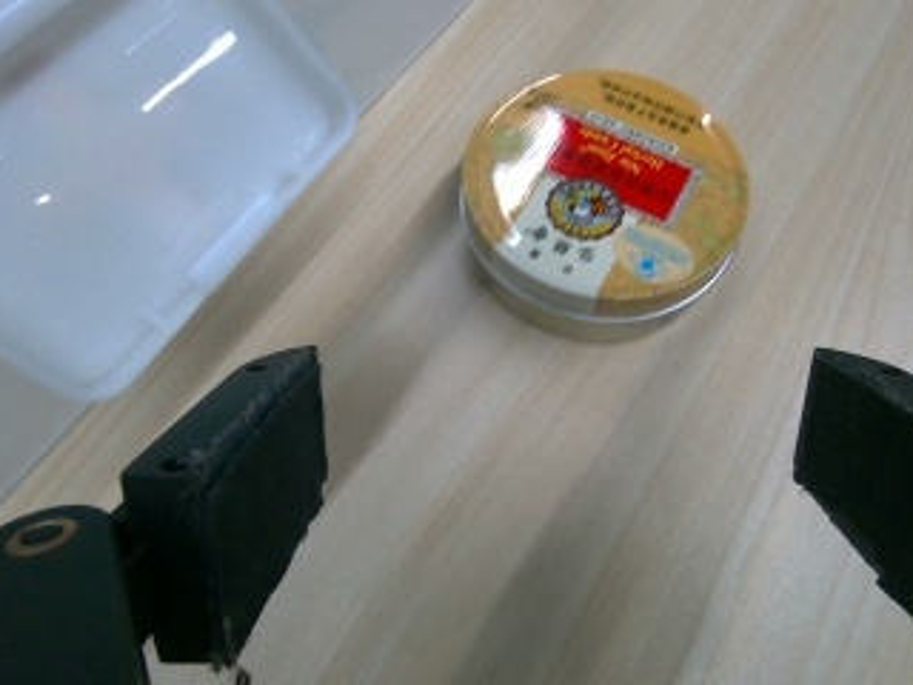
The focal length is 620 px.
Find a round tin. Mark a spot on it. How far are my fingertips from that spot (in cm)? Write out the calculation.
Where the fingertips would meet: at (560, 383), depth ≈ 11.4 cm
Round tin: at (603, 166), depth ≈ 15.2 cm
Ahead = object depth - fingertip depth = 15.2 - 11.4 = 3.8 cm
Right of the fingertips ≈ 1.4 cm
Down from the fingertips ≈ -5.1 cm
Total distance = √(ahead² + right² + down²) = √(3.8² + 1.4² + (-5.1)²) = 6.5 cm
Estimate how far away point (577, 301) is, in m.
0.140
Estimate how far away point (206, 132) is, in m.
0.104
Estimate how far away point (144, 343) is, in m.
0.098
